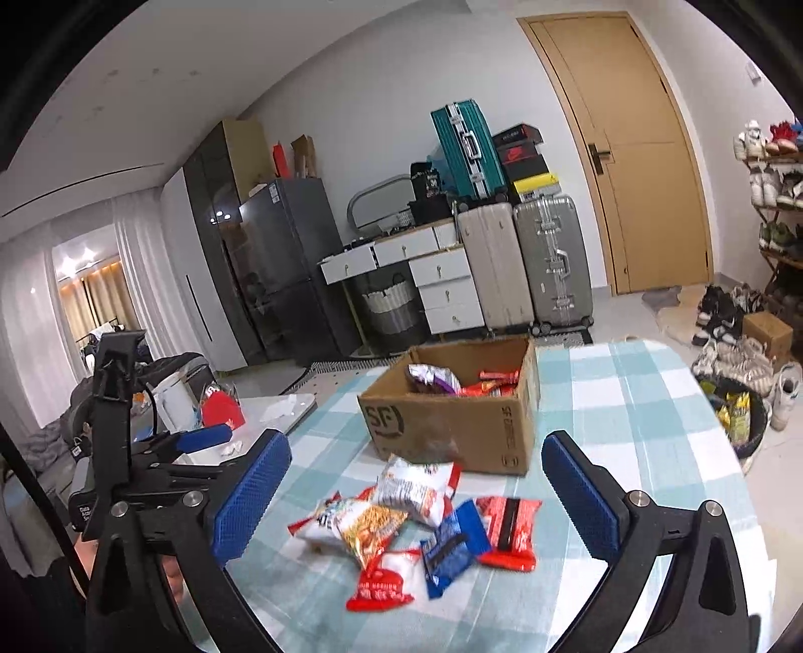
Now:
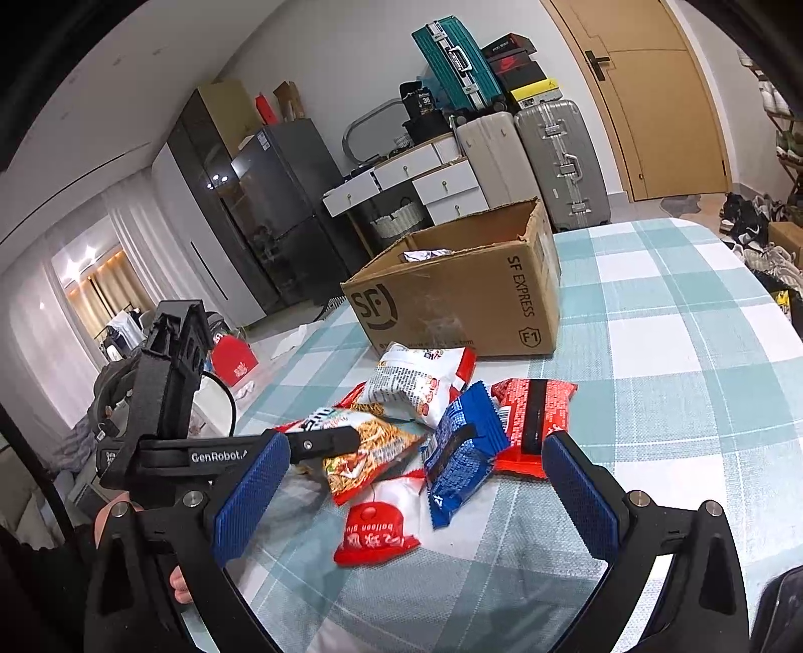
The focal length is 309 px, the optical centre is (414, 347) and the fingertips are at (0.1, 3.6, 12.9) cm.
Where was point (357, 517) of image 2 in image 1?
[367, 577]
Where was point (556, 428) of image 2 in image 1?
[523, 536]
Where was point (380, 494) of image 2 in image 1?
[387, 563]
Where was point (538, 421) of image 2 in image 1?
[511, 529]
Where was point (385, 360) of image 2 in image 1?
[392, 473]
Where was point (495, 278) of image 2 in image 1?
[489, 417]
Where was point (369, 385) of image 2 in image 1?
[379, 491]
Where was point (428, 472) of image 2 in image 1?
[428, 559]
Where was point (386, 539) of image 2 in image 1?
[391, 594]
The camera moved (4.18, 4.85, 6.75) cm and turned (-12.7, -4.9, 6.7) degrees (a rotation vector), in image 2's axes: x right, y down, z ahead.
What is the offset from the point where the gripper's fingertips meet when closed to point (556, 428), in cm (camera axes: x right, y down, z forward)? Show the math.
In image 1: (523, 536)
Lens distortion: too large to triangulate
Estimated depth ~ 16.9 cm
Right of the camera ~ 8.7 cm
Down from the camera ~ 4.9 cm
Offset = (right, down, depth) - fingertips = (8.7, 4.9, 16.9) - (0.1, 3.6, 12.9) = (8.6, 1.3, 4.0) cm
Would closing now pinch that exact spot? no
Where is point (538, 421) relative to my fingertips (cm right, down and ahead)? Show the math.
In image 1: (511, 529)
Lens distortion: too large to triangulate
Estimated depth ~ 17.8 cm
Right of the camera ~ 7.8 cm
Down from the camera ~ 4.6 cm
Offset = (right, down, depth) - fingertips = (7.8, 4.6, 17.8) - (0.1, 3.6, 12.9) = (7.7, 1.0, 4.9) cm
Would closing now pinch that exact spot? no
